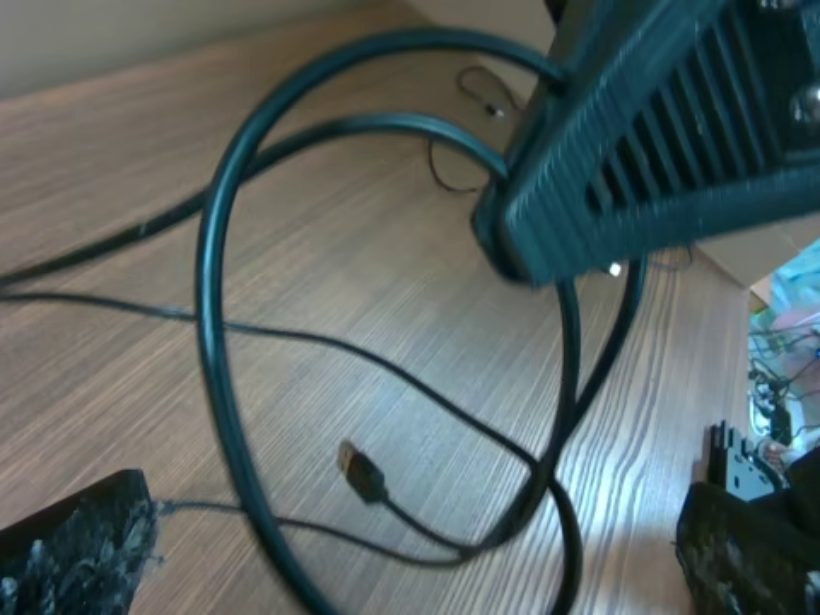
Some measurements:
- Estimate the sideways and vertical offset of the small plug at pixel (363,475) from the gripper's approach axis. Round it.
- Move 0.04 metres to the left and 0.22 metres down.
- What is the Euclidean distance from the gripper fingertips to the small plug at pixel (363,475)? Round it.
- About 0.33 metres straight-line.
